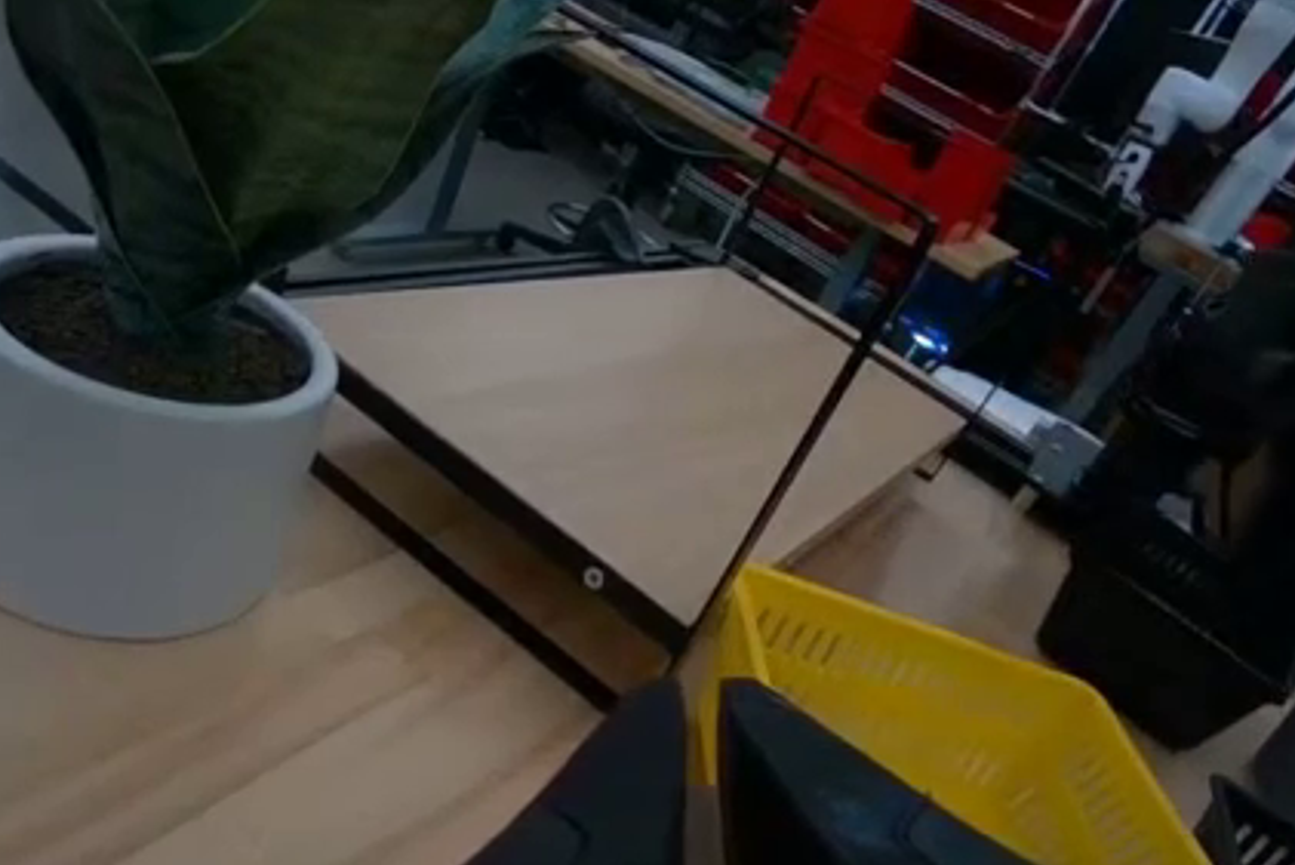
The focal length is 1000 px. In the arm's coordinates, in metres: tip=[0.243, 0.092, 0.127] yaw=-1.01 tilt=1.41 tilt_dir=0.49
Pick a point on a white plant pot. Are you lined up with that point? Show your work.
White plant pot: pixel (127, 432)
Spot straight below the gripper: below the image
Error right in the image ≈ -0.109 m
Error up in the image ≈ 0.131 m
Image right, in the arm's axes = (cos(yaw), sin(yaw)) = (cos(-1.01), sin(-1.01)) = (0.532, -0.847)
Image up, in the arm's axes = (-sin(yaw), cos(yaw)) = (0.847, 0.532)
Move = error right · image right + error up · image up = -0.109 · (0.532, -0.847) + 0.131 · (0.847, 0.532) = (0.053, 0.162) m
Goal = tip + move = (0.243, 0.092) + (0.053, 0.162) = (0.296, 0.254) m
Length of the move = √(0.053² + 0.162²) = 0.170 m
Lined up (within 0.02 m)? 0.170 ≥ 0.02, so no
